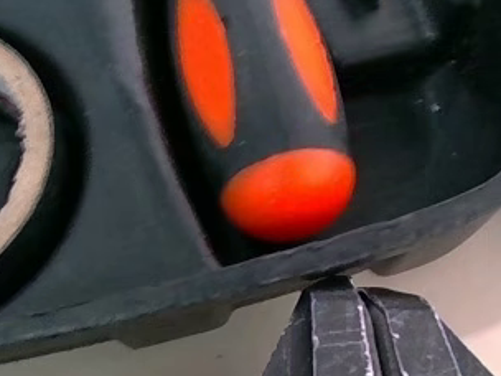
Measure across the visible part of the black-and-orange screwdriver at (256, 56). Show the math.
Real size ≈ 2.5 cm
Opposite edges: (178, 79), (322, 38)
Size in the image = √((322 − 178)² + (79 − 38)²) = 150 px
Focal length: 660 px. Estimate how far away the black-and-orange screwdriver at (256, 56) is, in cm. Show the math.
Distance from the camera = focal length × real size / size in the image = 660 × 2.5 / 150 = 11.0 cm
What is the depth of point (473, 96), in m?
0.125
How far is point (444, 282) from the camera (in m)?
0.126
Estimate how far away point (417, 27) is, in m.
0.125
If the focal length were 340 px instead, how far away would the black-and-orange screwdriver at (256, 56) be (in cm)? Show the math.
Distance from the camera = focal length × real size / size in the image = 340 × 2.5 / 150 = 5.7 cm
